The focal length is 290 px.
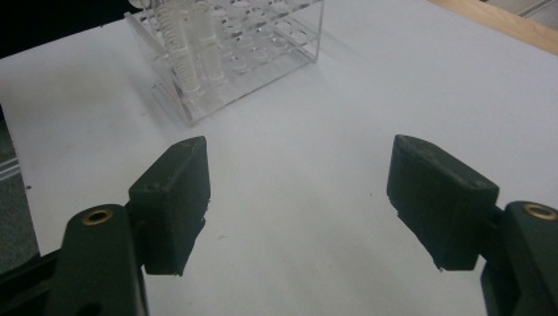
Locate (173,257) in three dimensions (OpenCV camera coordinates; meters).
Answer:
(-0.027, 0.026, 0.073)

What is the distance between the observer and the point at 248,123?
0.258 m

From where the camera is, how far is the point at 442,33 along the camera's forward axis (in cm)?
33.8

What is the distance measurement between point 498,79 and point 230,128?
271 mm

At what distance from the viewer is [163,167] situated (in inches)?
3.12

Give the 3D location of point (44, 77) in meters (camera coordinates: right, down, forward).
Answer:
(-0.250, -0.086, 0.303)

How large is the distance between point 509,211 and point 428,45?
0.316 metres

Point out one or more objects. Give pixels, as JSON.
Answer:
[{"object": "clear rack", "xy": [263, 45]}]

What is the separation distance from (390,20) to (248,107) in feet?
0.746

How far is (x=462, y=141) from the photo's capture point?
0.242 meters

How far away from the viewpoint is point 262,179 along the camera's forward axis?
0.733 feet

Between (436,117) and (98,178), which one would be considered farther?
(436,117)

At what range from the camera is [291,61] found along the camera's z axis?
0.997ft

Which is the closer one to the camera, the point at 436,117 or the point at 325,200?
the point at 325,200

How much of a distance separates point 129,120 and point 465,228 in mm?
271

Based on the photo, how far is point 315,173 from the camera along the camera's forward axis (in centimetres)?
22.6

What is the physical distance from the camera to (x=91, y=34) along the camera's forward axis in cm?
34.8

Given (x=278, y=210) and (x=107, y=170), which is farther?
(x=107, y=170)
